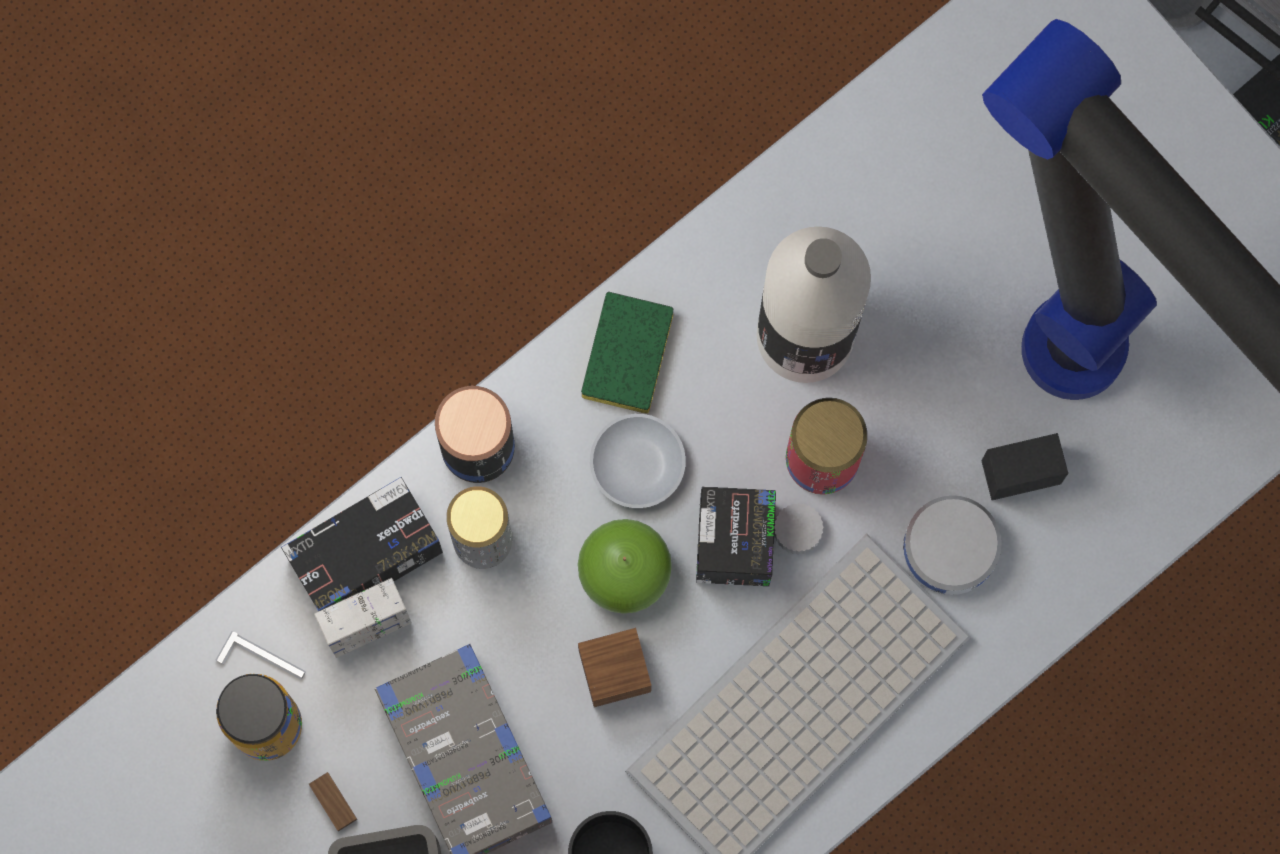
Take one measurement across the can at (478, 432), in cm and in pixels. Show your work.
True span ≈ 6.4 cm
Endpoints: (439, 443), (511, 424)
Span in pixels = √((511 - 439)² + (443 - 424)²) = 74 px
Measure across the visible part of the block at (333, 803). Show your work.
True span ≈ 4.8 cm
Endpoints: (318, 778), (347, 825)
Span in pixels = √((347 - 318)² + (825 - 778)²) = 55 px
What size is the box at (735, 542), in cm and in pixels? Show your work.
True span ≈ 8.4 cm
Endpoints: (733, 584), (738, 488)
Span in pixels = √((738 - 733)² + (584 - 488)²) = 96 px
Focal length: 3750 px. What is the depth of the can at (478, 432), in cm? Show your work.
Depth = focal length × true span / span in pixels = 3750 × 6.4 / 74 = 324.3 cm
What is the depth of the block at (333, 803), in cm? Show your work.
Depth = focal length × true span / span in pixels = 3750 × 4.8 / 55 = 327.3 cm
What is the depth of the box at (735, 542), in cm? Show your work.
Depth = focal length × true span / span in pixels = 3750 × 8.4 / 96 = 328.1 cm
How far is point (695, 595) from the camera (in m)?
3.331
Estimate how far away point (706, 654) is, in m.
3.322
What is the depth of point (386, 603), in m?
3.234
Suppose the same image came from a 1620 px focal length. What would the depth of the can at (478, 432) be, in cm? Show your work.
Depth = focal length × true span / span in pixels = 1620 × 6.4 / 74 = 140.1 cm
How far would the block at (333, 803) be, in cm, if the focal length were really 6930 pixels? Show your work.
Depth = focal length × true span / span in pixels = 6930 × 4.8 / 55 = 604.8 cm
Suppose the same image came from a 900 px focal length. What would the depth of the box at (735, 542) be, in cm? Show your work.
Depth = focal length × true span / span in pixels = 900 × 8.4 / 96 = 78.8 cm
